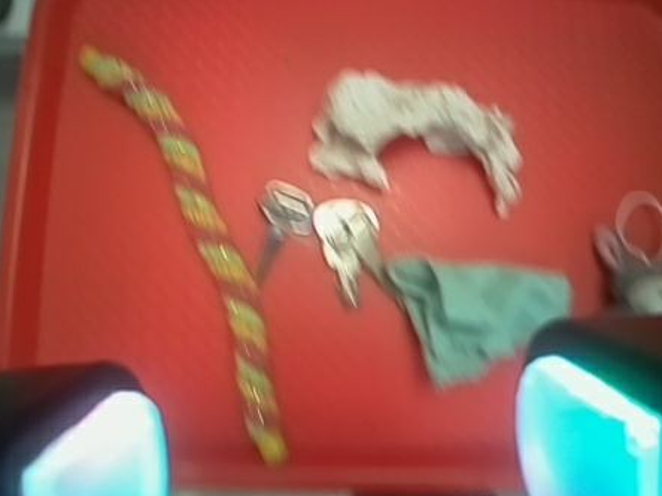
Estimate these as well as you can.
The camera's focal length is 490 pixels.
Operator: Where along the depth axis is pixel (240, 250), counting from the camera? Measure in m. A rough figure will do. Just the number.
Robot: 0.26
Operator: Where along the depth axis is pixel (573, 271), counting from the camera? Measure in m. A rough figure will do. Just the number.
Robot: 0.27
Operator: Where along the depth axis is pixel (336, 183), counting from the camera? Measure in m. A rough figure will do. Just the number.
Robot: 0.26
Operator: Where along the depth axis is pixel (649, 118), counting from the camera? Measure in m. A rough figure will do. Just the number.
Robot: 0.28
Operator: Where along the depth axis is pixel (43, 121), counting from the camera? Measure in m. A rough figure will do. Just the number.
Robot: 0.25
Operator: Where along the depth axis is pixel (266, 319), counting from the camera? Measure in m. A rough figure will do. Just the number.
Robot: 0.26
